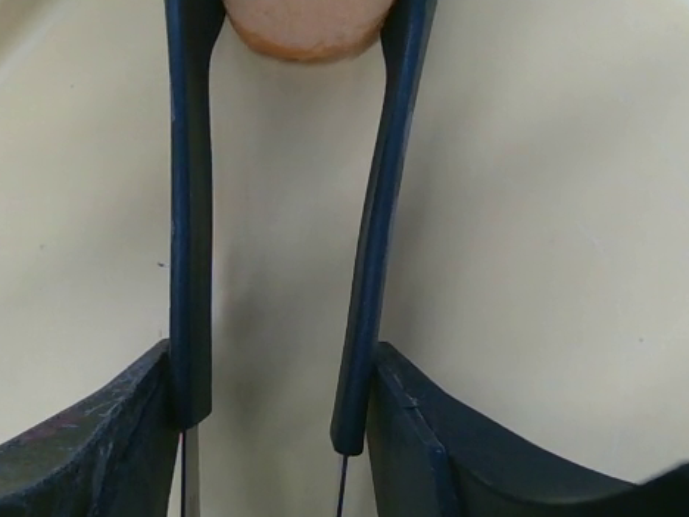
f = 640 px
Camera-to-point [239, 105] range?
The camera is separated from point [239, 105] by 15.9 cm.
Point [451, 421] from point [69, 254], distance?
From point [451, 421] to point [69, 254] it is 10.6 cm.
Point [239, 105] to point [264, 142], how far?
The 3D distance between point [239, 105] and point [264, 142] comes to 1.1 cm.
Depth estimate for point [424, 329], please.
The image puts point [424, 329] at a depth of 15.7 cm.
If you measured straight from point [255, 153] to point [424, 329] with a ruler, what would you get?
The straight-line distance between point [255, 153] and point [424, 329] is 6.0 cm.
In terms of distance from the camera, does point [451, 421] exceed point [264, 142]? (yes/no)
No
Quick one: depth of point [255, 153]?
As far as I can tell, point [255, 153] is 15.8 cm from the camera.
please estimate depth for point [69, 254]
Point [69, 254] is at a depth of 15.5 cm.
